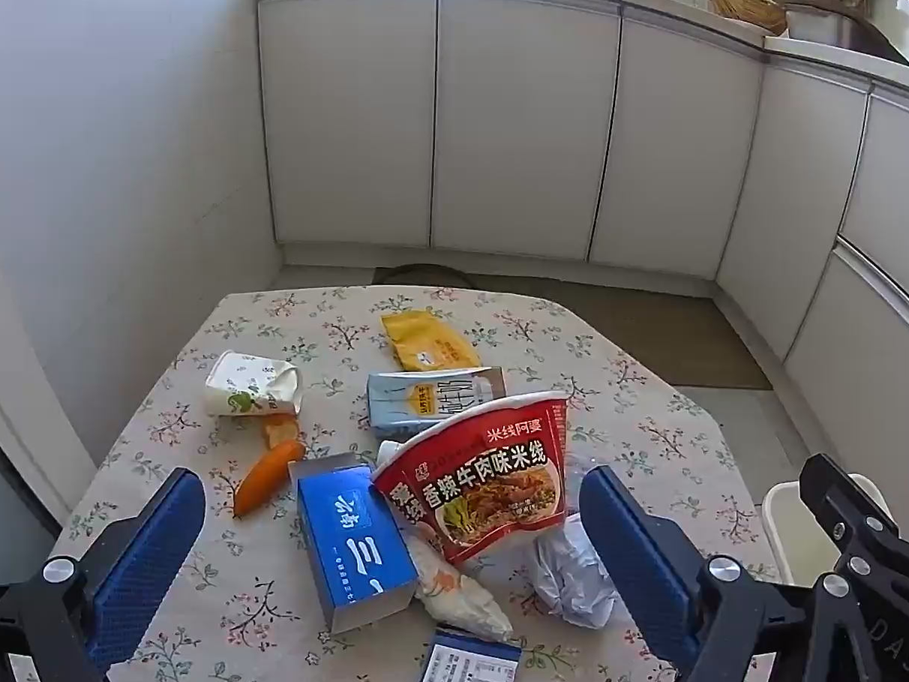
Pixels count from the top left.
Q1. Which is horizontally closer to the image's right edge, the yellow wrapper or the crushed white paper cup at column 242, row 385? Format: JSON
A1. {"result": "the yellow wrapper"}

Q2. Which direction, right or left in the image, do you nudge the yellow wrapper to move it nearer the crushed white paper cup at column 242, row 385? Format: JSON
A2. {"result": "left"}

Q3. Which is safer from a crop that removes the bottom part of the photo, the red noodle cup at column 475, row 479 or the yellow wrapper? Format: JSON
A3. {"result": "the yellow wrapper"}

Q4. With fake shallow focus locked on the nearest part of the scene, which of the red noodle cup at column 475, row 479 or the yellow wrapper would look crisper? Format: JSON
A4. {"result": "the red noodle cup"}

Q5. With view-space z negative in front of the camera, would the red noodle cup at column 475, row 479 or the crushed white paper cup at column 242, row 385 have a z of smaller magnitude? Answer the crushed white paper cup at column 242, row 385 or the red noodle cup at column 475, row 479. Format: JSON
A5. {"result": "the red noodle cup"}

